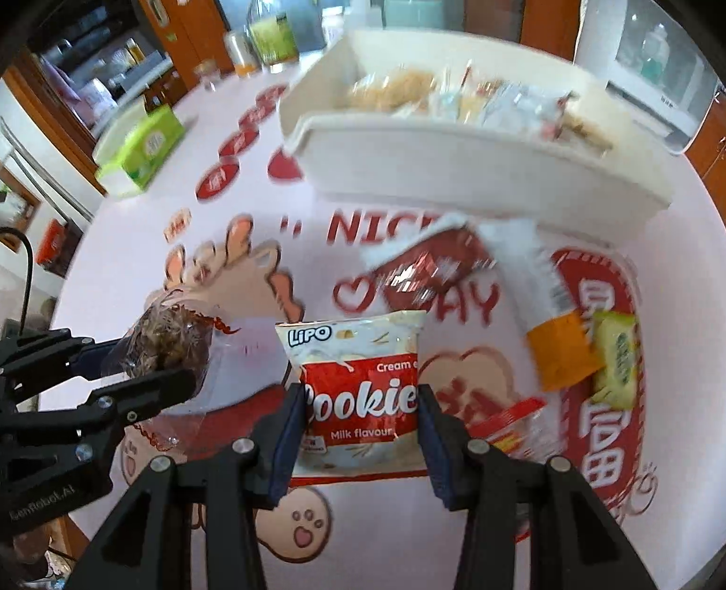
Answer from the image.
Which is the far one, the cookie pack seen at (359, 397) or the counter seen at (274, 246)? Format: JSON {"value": "counter"}
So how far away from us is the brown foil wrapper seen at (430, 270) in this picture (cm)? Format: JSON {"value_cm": 18.7}
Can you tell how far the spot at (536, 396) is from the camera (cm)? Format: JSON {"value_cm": 15.4}
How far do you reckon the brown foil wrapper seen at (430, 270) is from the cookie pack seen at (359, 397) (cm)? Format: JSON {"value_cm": 10.9}
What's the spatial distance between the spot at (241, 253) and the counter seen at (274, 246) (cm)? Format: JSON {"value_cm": 3.1}
